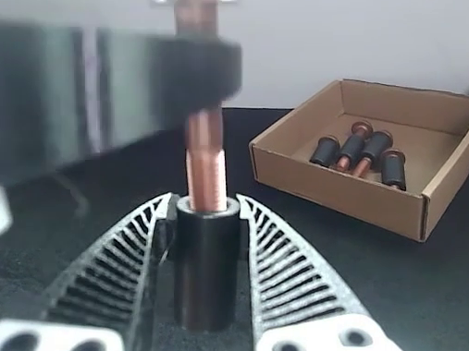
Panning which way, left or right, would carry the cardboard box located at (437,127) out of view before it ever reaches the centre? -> left
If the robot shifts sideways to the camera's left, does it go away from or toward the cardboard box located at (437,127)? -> away from
